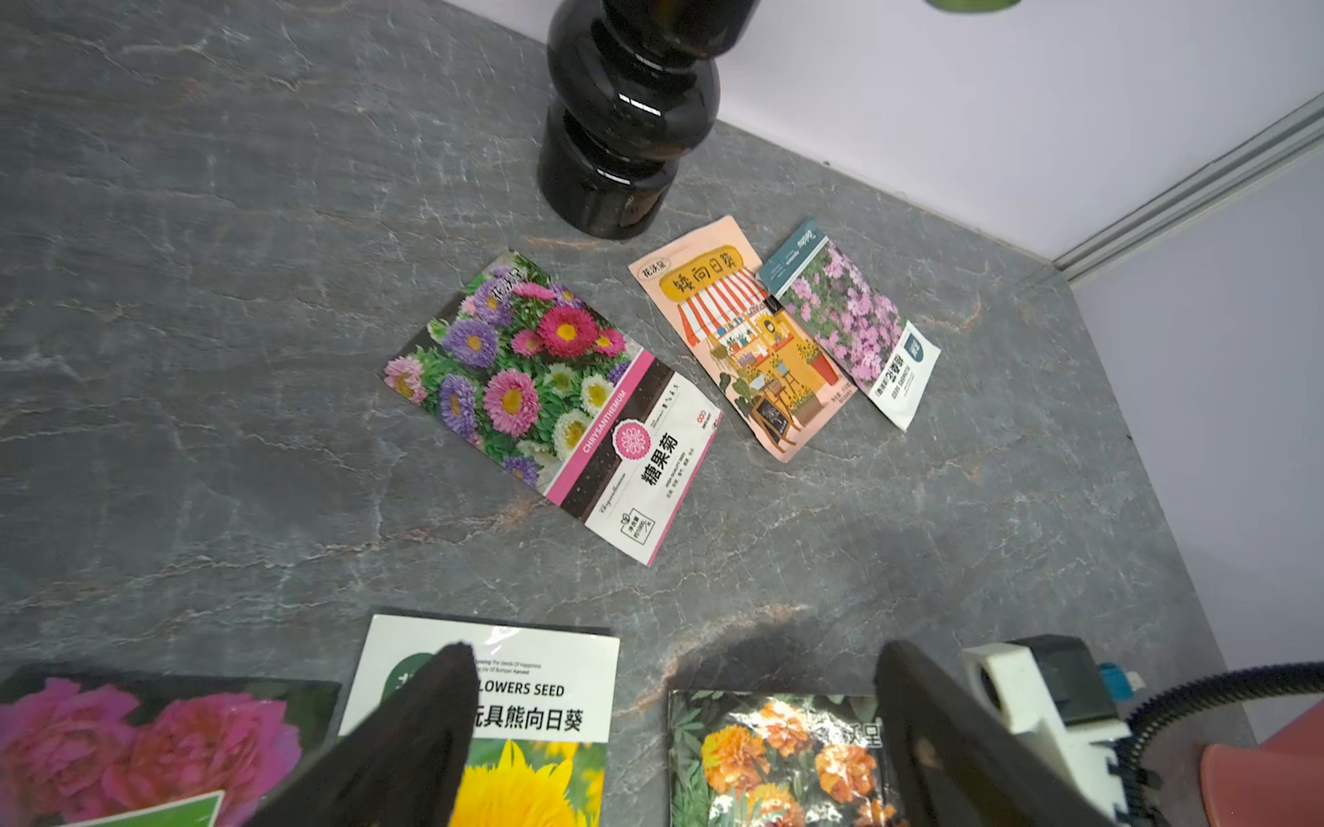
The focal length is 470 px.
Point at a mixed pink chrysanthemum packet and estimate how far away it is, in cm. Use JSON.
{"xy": [552, 400], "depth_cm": 27.5}
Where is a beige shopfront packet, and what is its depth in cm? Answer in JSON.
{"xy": [745, 343], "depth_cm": 34.6}
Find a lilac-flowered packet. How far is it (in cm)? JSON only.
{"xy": [852, 322], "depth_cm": 40.3}
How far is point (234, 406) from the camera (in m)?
0.213
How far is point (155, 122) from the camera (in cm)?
24.3
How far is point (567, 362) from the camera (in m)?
0.287
